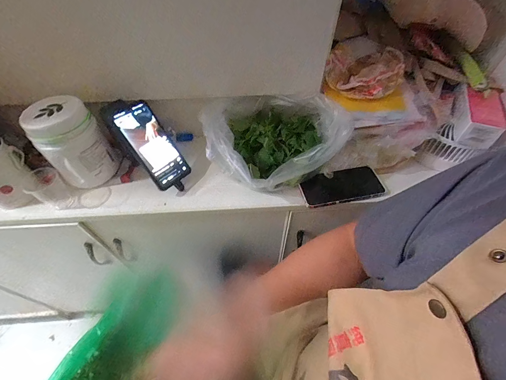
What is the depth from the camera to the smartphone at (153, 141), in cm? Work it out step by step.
Edge pixels: (118, 102), (182, 191)
Real span parallel to the image plane ≈ 21.2 cm
Span in the image = √((182 − 118)² + (191 − 102)²) = 110 px
Focal length ≈ 270 px
Depth = focal length × real span / span in the image = 270 × 21.2 / 110 = 52.0 cm
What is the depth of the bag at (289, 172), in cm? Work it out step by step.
Edge pixels: (205, 147), (351, 135)
Real span parallel to the image plane ≈ 29.1 cm
Span in the image = √((351 − 205)² + (147 − 135)²) = 146 px
Depth = focal length × real span / span in the image = 270 × 29.1 / 146 = 53.8 cm
